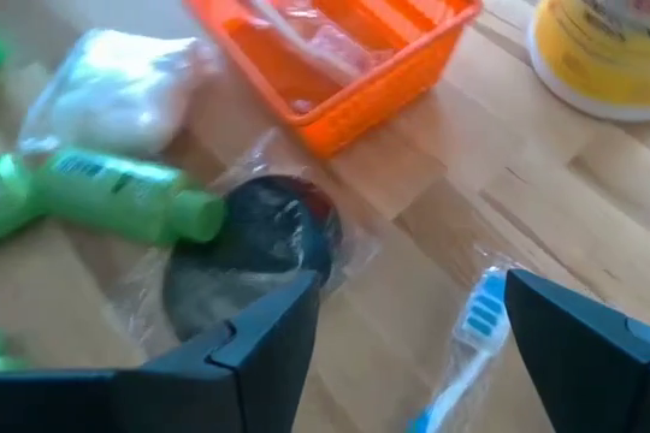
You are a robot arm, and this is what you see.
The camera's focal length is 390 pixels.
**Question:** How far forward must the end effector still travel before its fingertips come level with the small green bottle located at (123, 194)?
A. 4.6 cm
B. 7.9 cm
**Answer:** B

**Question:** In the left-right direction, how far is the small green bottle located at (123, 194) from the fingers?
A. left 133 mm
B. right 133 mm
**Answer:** A

